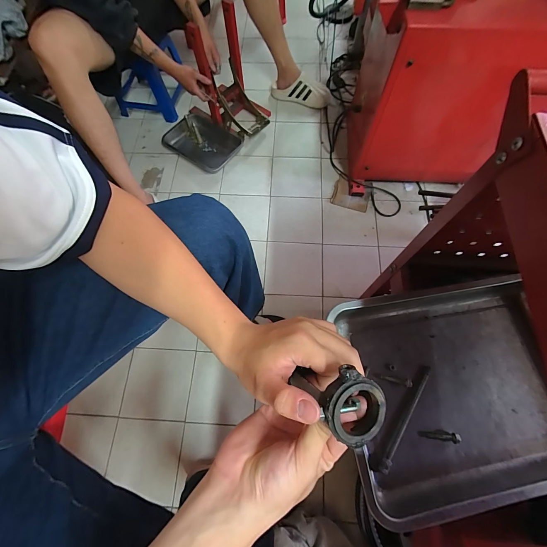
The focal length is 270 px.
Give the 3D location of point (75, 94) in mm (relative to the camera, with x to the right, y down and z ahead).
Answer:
(-529, -478, 725)

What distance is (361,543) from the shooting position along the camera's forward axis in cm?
66.9

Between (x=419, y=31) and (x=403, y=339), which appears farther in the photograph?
(x=419, y=31)

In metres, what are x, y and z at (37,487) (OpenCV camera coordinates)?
(-0.283, 0.257, 0.327)

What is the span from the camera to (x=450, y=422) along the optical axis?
0.41 metres

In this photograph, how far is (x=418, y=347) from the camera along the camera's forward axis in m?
0.45

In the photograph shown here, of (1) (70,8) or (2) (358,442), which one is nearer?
(2) (358,442)

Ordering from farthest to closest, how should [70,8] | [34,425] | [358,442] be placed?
[70,8], [34,425], [358,442]

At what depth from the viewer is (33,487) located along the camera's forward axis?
1.064 ft

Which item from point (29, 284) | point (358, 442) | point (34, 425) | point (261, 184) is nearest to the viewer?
point (358, 442)

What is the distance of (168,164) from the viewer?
1082mm

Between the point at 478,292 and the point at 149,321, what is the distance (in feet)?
1.80

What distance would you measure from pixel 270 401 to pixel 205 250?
0.779 ft

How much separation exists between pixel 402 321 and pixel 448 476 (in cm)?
22.1

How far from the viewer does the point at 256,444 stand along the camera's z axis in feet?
0.79

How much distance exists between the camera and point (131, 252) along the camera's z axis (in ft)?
0.97

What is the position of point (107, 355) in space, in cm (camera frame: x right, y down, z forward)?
(-24.8, 12.3, 40.6)

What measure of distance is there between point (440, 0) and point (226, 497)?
928mm

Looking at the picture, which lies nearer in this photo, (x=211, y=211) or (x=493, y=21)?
(x=211, y=211)

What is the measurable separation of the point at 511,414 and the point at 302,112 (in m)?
1.22

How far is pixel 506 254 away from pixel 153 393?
927 mm

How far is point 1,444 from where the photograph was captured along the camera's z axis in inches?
12.71

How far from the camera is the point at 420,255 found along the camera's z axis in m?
0.50
